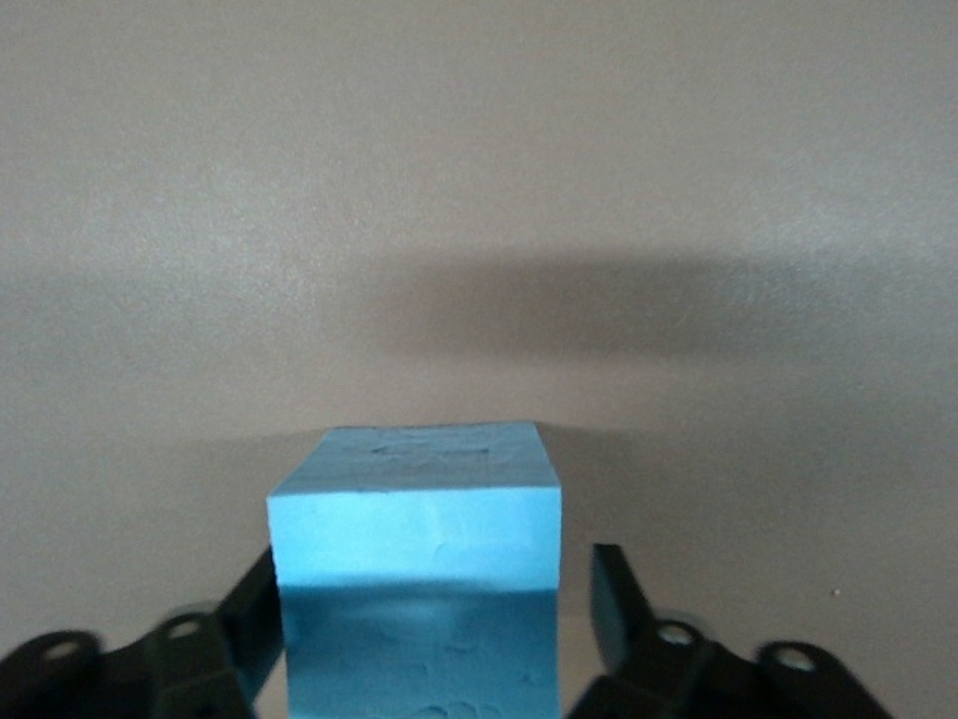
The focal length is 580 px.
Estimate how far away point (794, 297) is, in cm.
16.4
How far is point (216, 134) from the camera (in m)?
0.15
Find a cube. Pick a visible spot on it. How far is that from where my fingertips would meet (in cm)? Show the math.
Where the fingertips would meet: pixel (447, 585), depth ≈ 16.4 cm
Cube: pixel (415, 586), depth ≈ 11.6 cm
Ahead = object depth - fingertip depth = 11.6 - 16.4 = -4.8 cm
Right of the fingertips ≈ -0.3 cm
Down from the fingertips ≈ -1.8 cm
Distance = √(ahead² + right² + down²) = √((-4.8)² + (-0.3)² + (-1.8)²) = 5.1 cm
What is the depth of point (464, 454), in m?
0.14
